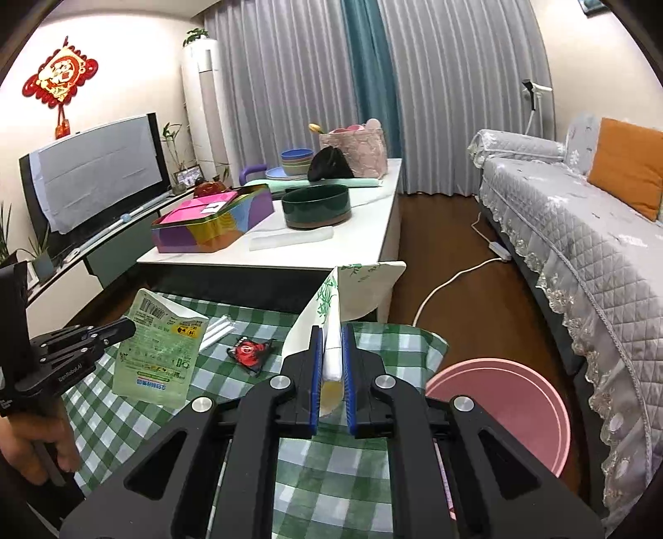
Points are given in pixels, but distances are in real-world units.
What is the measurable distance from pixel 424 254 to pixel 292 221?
846mm

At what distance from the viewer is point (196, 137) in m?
1.70

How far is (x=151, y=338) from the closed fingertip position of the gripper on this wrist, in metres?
0.21

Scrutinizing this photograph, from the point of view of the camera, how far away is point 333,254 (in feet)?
1.27

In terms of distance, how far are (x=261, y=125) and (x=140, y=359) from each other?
2347 mm

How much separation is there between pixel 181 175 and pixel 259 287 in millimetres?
1733

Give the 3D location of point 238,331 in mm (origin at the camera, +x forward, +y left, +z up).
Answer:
(412, 161, -103)

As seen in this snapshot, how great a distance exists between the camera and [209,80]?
4.856ft

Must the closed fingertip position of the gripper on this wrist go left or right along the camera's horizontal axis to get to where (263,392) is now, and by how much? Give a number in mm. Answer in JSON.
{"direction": "left", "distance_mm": 22}

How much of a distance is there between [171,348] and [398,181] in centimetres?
78.6

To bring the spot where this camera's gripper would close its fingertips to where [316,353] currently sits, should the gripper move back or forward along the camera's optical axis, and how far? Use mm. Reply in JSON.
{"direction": "back", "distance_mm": 36}

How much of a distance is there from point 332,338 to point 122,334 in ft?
0.67

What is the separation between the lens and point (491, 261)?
1020 mm

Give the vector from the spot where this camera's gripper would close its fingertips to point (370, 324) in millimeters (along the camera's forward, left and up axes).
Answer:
(256, -60, -44)

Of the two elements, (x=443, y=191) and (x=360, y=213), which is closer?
(x=360, y=213)

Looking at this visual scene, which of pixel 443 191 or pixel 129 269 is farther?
pixel 443 191

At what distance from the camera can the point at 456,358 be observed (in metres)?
0.64

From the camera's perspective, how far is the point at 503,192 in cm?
96.1

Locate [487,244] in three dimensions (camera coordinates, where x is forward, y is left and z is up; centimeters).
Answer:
(115.6, -82.6, 14.4)

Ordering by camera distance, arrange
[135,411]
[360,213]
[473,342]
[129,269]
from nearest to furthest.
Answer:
1. [135,411]
2. [360,213]
3. [473,342]
4. [129,269]

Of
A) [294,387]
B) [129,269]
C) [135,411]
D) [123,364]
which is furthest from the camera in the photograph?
[129,269]

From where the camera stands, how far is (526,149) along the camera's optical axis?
110.0 centimetres

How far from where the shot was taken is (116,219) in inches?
44.92

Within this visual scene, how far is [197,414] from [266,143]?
2.43 m

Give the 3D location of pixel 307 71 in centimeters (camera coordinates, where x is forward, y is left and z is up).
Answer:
(164.7, 20.3, 169.3)

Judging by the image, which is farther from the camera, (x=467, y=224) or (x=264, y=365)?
(x=467, y=224)

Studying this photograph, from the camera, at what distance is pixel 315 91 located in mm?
1742
